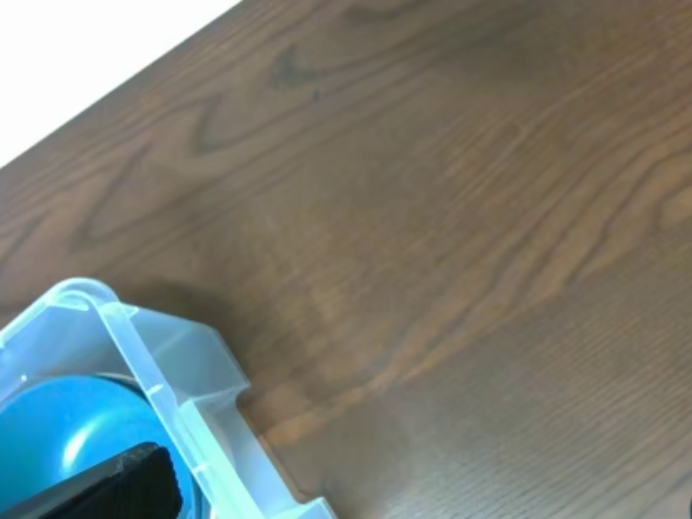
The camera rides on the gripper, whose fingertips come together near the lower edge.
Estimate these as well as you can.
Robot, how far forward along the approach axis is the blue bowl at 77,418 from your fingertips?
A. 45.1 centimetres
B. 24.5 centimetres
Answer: B.
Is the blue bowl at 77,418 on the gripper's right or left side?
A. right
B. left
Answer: B.
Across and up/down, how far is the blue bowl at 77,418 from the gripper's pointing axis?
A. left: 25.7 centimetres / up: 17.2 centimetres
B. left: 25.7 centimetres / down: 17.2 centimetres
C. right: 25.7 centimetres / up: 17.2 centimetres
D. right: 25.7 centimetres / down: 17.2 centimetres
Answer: B.
